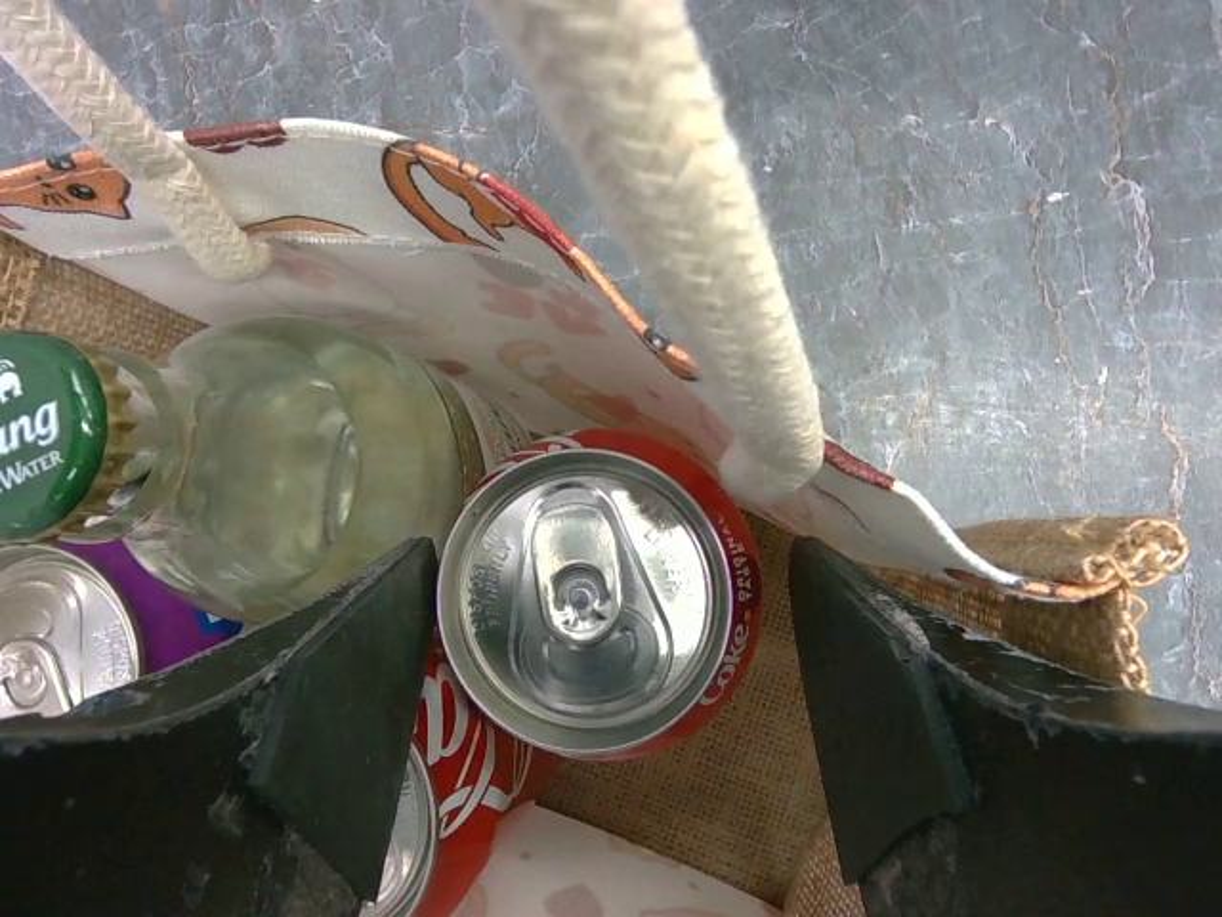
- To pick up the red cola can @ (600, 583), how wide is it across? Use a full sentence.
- The real width of the red cola can @ (600, 583) is roughly 6.0 centimeters.
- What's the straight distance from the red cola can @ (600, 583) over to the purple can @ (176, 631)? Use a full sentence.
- The segment joining the red cola can @ (600, 583) and the purple can @ (176, 631) has a length of 9.1 centimeters.
